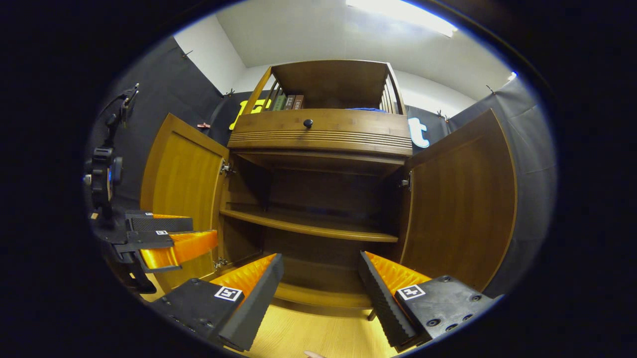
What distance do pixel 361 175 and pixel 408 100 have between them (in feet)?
3.446

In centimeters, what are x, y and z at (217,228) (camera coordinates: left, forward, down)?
(32.9, 41.8, 16.7)

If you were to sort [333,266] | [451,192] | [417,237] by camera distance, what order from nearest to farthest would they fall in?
[451,192], [417,237], [333,266]

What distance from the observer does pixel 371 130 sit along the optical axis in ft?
1.276

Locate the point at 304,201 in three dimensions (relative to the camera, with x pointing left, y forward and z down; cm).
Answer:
(6.7, 70.1, 9.5)

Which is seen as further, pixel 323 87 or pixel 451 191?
pixel 323 87

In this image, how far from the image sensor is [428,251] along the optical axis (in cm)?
22.0

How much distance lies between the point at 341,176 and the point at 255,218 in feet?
1.390

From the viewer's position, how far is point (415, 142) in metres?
0.922

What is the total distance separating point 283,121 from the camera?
0.437 metres

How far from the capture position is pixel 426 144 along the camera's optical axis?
91.3cm

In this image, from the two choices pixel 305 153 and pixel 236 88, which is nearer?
pixel 305 153

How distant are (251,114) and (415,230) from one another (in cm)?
61.8

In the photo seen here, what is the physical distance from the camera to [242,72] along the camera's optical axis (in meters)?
1.075

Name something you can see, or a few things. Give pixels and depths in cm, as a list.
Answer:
- shoe cabinet [318,199]: 69.6 cm

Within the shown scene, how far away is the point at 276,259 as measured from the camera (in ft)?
0.431

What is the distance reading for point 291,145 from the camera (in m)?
0.412

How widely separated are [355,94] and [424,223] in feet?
2.623
